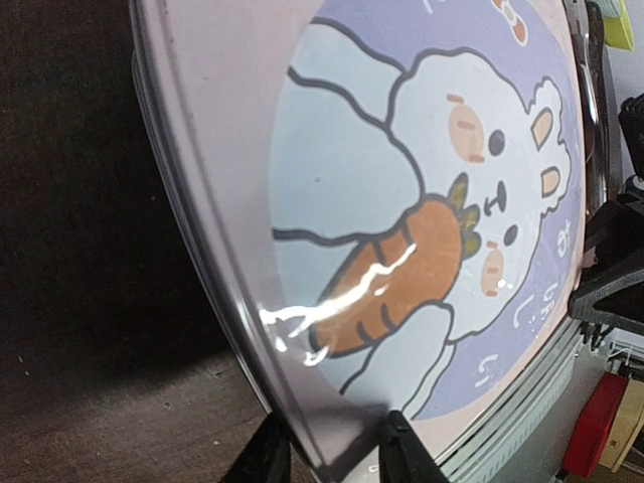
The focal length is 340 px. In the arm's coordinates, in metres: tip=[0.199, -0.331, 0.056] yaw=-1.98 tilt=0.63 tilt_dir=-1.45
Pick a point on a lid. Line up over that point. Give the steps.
Lid: at (378, 160)
Spot straight below the gripper: (334, 426)
Error right in the image ≈ 0.002 m
Error up in the image ≈ 0.075 m
Image right, in the arm's axes = (cos(yaw), sin(yaw)) = (cos(-1.98), sin(-1.98)) = (-0.398, -0.917)
Image up, in the arm's axes = (-sin(yaw), cos(yaw)) = (0.917, -0.398)
Move = error right × image right + error up × image up = 0.002 × (-0.398, -0.917) + 0.075 × (0.917, -0.398) = (0.068, -0.032) m
Goal = tip + move = (0.199, -0.331) + (0.068, -0.032) = (0.267, -0.363) m
Length of the move = √(0.068² + (-0.032)²) = 0.075 m
Lined up to begin with (within 0.02 m)? 0.075 ≥ 0.02, so no
